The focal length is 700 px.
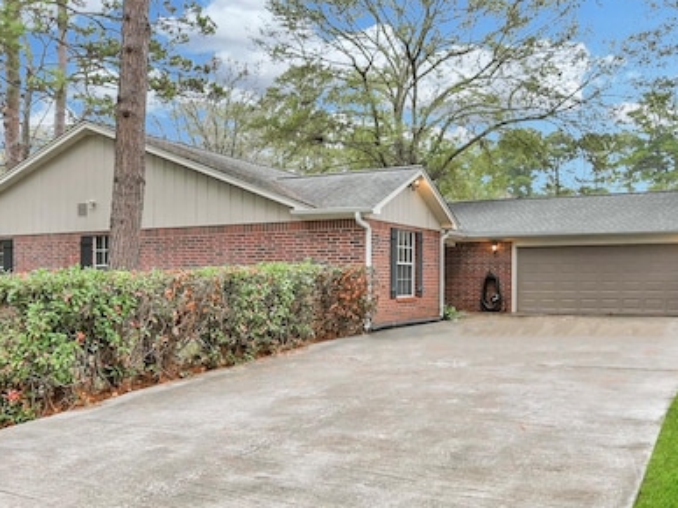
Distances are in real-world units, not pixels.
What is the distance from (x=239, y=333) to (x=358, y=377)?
1.82m

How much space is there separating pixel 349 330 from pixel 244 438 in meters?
7.03

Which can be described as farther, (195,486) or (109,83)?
(109,83)

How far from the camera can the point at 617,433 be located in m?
4.90

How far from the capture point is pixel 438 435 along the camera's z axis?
16.0 feet

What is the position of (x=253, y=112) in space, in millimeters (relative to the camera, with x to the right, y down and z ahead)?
(-3354, -5504, 26989)

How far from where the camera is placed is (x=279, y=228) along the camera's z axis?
12.7 metres

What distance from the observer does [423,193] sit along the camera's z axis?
49.5 feet

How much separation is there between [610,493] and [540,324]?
10.6m

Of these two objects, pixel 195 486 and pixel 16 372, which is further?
pixel 16 372

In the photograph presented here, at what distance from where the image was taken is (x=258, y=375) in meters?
7.54

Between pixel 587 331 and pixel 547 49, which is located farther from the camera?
pixel 547 49

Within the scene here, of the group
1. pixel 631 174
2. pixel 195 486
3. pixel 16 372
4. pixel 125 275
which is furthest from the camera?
pixel 631 174

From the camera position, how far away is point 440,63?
23.7 meters

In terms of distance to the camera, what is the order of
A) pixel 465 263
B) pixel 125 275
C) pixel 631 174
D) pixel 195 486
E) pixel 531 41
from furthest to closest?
pixel 631 174
pixel 531 41
pixel 465 263
pixel 125 275
pixel 195 486

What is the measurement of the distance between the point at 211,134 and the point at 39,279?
23772mm

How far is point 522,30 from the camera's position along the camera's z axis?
22348mm

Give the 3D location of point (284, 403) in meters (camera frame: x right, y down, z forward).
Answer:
(-0.47, 1.28, 5.98)

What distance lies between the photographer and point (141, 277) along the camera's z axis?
6.93m

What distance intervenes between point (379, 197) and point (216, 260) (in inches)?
132

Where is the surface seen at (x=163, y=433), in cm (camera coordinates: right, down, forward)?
(-124, 127, 495)

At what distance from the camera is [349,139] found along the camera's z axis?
82.0 feet

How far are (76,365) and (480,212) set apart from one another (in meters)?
14.8
